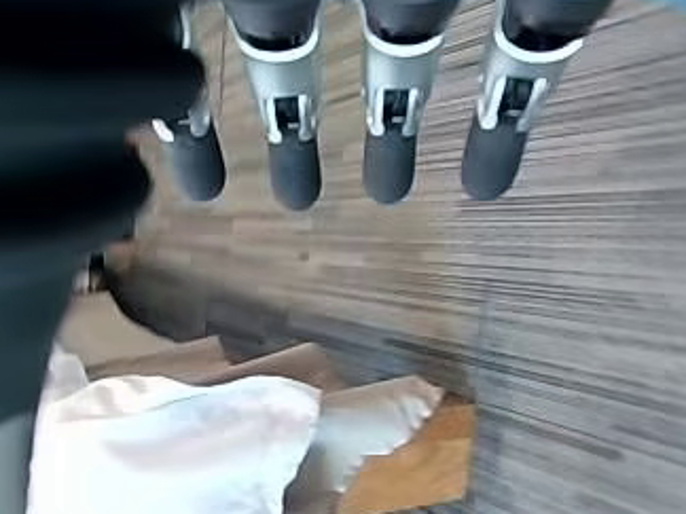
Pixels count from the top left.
Taking the spot at pixel <217, 381> as the closer one, how much farther is the spot at pixel <547, 493>? Measure in centimeters.
=> 12.7 centimeters.
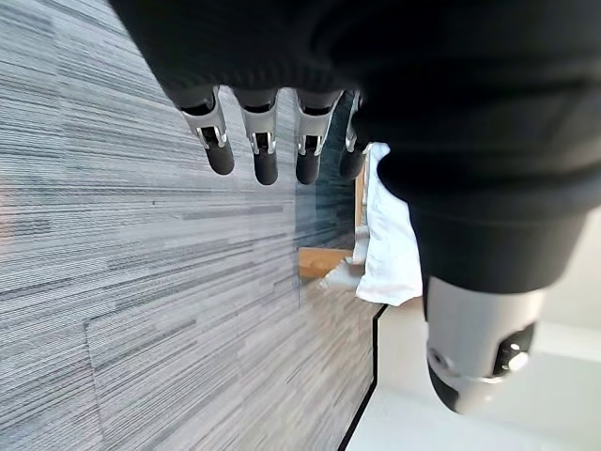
Taking the spot at pixel <231, 336> as the closer one, how much farther is the spot at pixel <580, 418>? Measure in centimeters.
=> 65.0 centimeters.
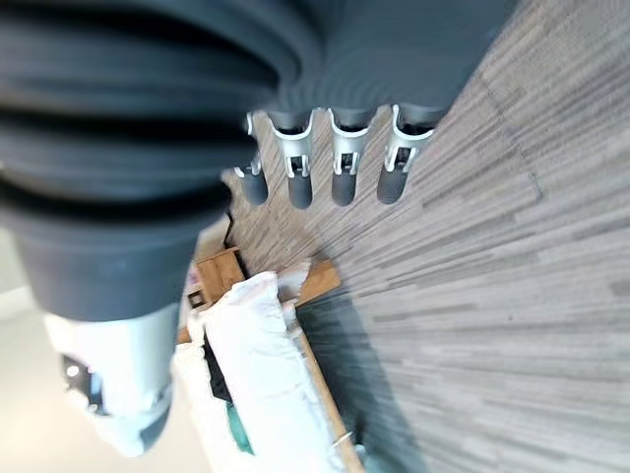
Taking the spot at pixel <161, 384> as the closer one, how much farther is the spot at pixel <513, 55>? Measure in centimeters.
=> 40.9 centimeters.
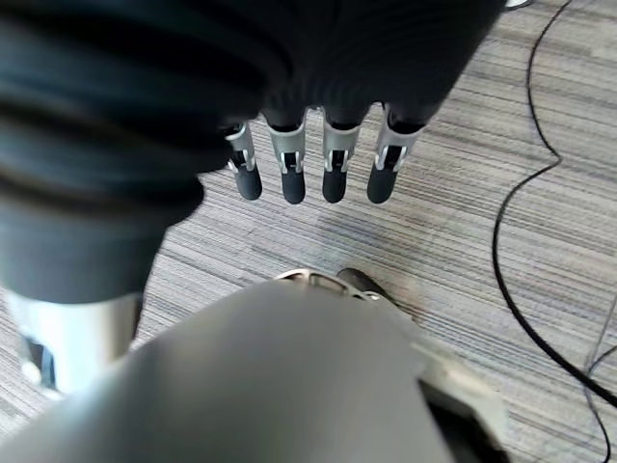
Taking the spot at pixel <389, 15> as the closer one, how much farther is the spot at pixel <391, 448>? Measure in centimeters.
=> 6.7 centimeters.
